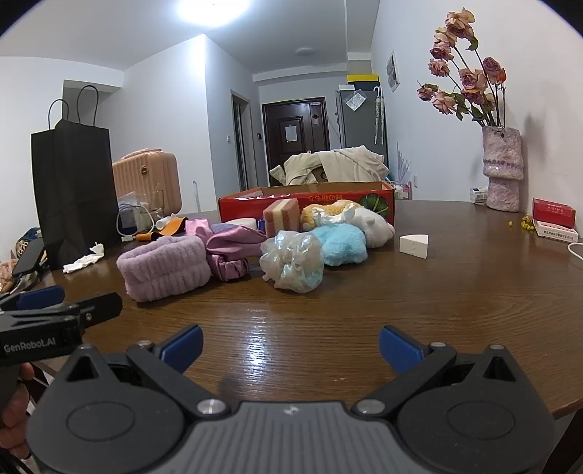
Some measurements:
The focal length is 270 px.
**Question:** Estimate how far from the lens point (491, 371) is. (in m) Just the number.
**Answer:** 0.07

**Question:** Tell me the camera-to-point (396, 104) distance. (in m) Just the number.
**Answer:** 2.00

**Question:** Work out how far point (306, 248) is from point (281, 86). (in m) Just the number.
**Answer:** 5.03

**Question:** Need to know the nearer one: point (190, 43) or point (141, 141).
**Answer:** point (190, 43)

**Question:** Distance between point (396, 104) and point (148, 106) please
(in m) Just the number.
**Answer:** 2.84

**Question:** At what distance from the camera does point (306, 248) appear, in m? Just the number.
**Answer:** 0.25

